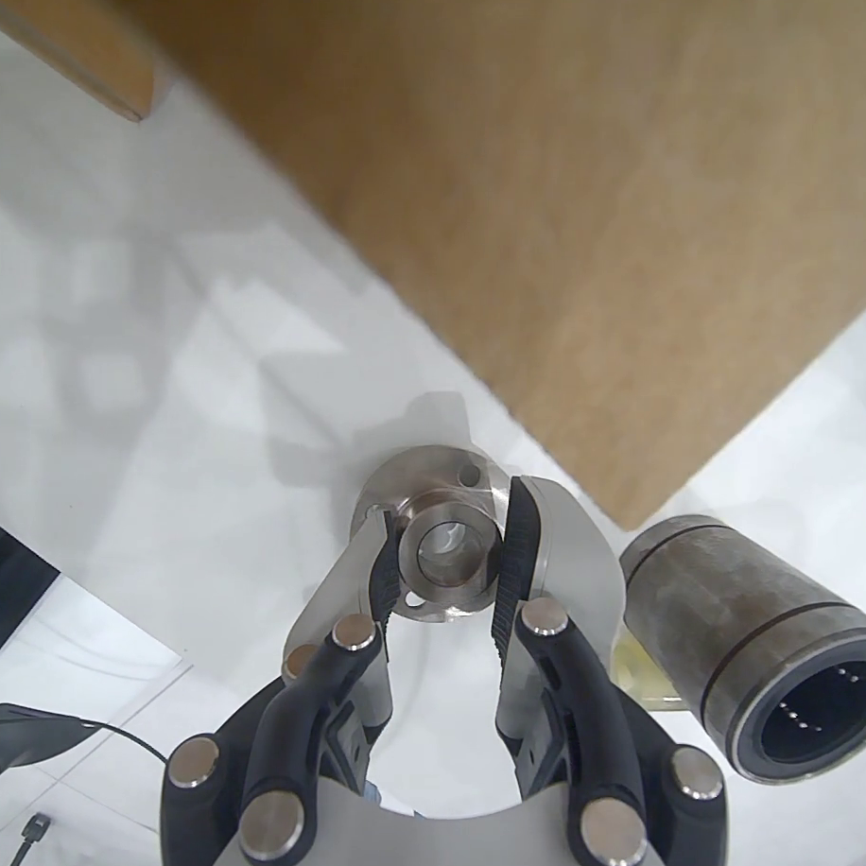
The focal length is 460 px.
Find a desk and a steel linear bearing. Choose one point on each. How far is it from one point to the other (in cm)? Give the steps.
Desk: at (133, 366), depth ≈ 12.6 cm
Steel linear bearing: at (755, 640), depth ≈ 10.9 cm
Difference in the image plane ≈ 17.9 cm
Depth difference = 12.6 − 10.9 = 1.7 cm
Straight-line distance = √(difference in the image plane² + depth difference²) = √(17.9² + 1.7²) = 18.0 cm
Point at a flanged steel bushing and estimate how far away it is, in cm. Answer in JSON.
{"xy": [435, 488], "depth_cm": 11.8}
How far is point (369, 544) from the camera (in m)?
0.10
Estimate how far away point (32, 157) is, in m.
0.10
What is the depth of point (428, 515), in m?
0.11
